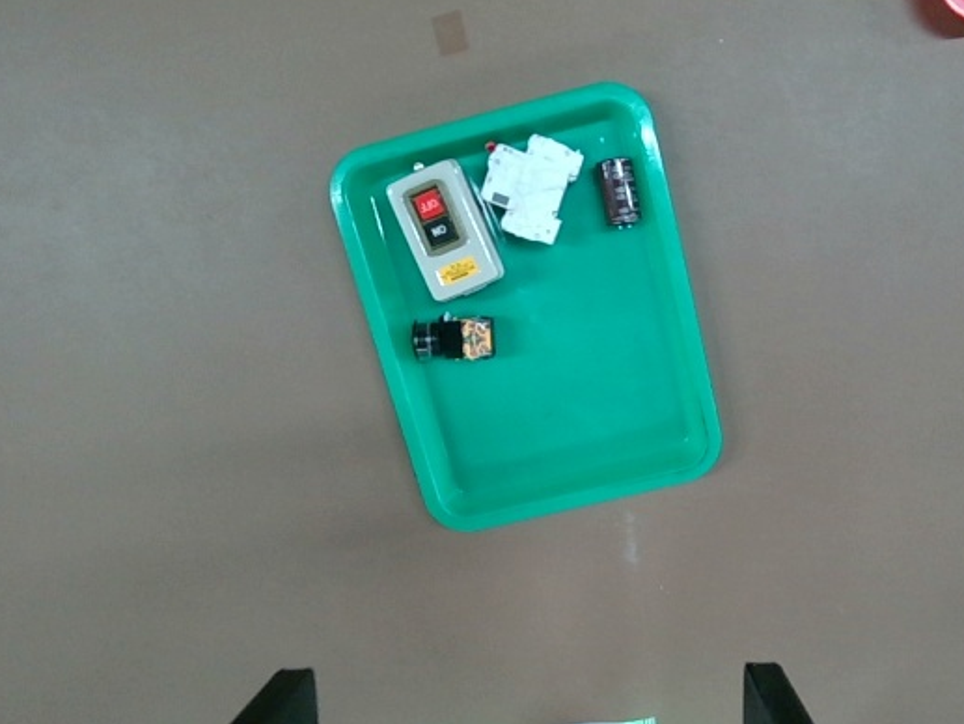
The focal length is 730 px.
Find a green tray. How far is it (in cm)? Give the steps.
Location: (588, 407)
Opposite edges: (481, 115), (574, 505)
Span in the image = √((574 − 481)² + (505 − 115)²) = 401 px
Real span ≈ 33.1 cm
Depth = focal length × real span ÷ span in the image = 730 × 33.1 ÷ 401 = 60.3 cm
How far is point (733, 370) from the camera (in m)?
0.630
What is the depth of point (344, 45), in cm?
57.4
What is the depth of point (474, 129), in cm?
57.0
